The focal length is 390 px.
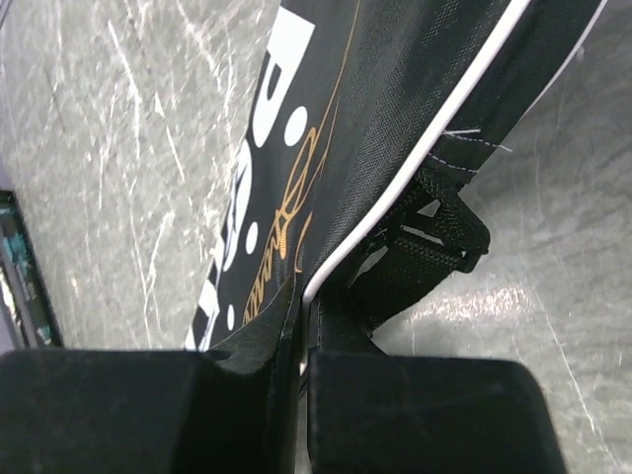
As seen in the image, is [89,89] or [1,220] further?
[1,220]

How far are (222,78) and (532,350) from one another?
0.315 m

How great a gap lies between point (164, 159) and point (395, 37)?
1.172ft

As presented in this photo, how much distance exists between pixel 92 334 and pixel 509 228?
630 mm

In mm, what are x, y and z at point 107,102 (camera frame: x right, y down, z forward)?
(-257, -158, 456)

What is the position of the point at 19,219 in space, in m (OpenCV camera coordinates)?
(-0.549, -0.028, 0.690)

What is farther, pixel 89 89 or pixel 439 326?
pixel 89 89

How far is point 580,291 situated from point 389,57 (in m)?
0.176

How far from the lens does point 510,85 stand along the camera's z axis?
0.303 feet

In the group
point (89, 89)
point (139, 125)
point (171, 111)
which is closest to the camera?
point (171, 111)

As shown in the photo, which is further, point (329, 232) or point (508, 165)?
point (508, 165)

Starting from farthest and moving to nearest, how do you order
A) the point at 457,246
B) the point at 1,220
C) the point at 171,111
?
the point at 1,220 > the point at 171,111 > the point at 457,246

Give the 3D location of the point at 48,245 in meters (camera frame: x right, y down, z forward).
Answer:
(-0.464, 0.017, 0.646)

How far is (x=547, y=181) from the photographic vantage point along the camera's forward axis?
0.682ft

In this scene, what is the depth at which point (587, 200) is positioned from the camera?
19.9 cm

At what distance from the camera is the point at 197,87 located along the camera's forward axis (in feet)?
1.173

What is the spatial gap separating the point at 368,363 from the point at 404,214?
0.084m

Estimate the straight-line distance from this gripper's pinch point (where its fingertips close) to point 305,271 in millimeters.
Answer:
17

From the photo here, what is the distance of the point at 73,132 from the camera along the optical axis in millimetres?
519

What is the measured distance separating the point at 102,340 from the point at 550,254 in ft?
2.018

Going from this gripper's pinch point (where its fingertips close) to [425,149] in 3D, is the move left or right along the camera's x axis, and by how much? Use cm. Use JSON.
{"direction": "right", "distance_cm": 3.0}

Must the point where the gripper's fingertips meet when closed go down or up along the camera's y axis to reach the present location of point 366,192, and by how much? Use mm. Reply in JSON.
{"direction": "up", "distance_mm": 31}

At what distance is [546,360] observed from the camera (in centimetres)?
22.4

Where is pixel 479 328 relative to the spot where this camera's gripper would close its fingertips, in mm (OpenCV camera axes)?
(104, 41, 95)

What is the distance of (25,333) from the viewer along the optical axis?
0.661 metres

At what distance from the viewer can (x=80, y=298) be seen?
0.608 metres

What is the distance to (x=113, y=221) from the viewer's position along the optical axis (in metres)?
0.499
